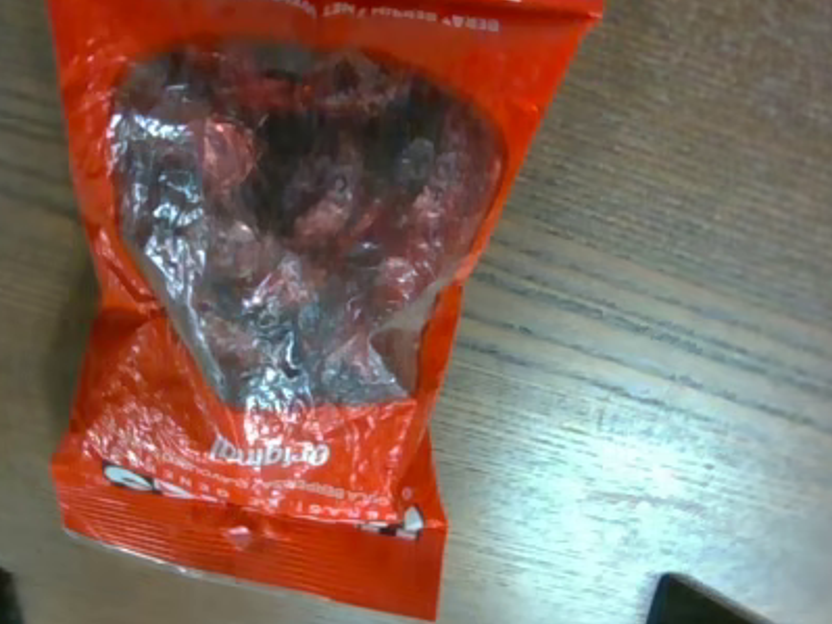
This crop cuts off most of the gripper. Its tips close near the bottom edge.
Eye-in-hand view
- whats the distance to the red snack bag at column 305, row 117 from the gripper fingers
Options: 5.5 centimetres | 9.0 centimetres
- 9.0 centimetres
